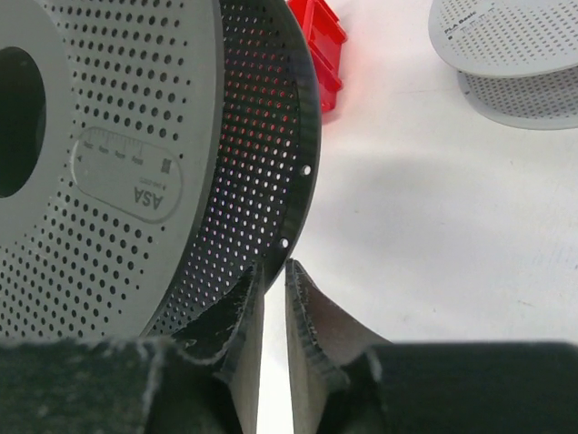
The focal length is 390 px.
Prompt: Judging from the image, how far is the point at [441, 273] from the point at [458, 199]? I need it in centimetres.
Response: Approximately 6.4 centimetres.

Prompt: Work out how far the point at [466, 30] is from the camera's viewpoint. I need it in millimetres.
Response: I'd estimate 306 millimetres.

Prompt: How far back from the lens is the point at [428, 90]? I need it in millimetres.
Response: The camera is 398 millimetres from the point at [428, 90].

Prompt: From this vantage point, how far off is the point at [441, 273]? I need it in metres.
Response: Somewhere near 0.307 metres.

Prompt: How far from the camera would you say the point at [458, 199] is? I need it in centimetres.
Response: I'd say 32.5 centimetres.

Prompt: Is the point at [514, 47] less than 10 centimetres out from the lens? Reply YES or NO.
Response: NO

